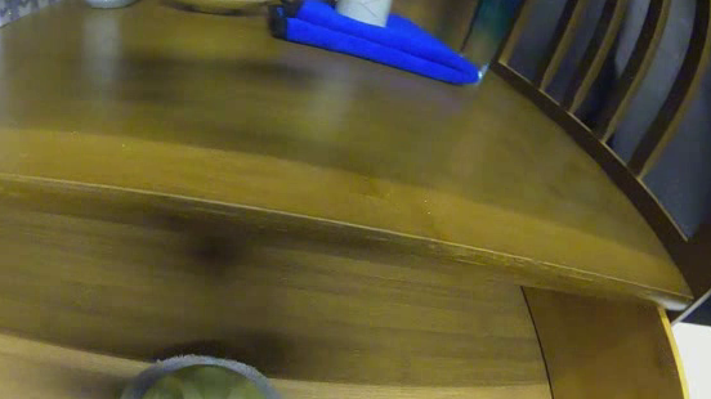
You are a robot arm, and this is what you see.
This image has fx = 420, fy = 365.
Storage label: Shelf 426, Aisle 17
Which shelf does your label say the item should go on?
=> Shelf 426
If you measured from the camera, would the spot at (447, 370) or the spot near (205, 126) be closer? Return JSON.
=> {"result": "spot near (205, 126)"}
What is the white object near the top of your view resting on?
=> The white object is on the blue cloth.
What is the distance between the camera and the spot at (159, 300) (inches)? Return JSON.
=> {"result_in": 7.2}
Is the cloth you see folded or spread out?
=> Folded
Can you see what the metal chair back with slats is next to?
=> The slatted chair back looks wooden rather than metal, and it is next to the wooden table.
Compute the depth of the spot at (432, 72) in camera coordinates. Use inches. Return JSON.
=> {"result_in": 11.0}
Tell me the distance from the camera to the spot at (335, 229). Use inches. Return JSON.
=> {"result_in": 4.5}
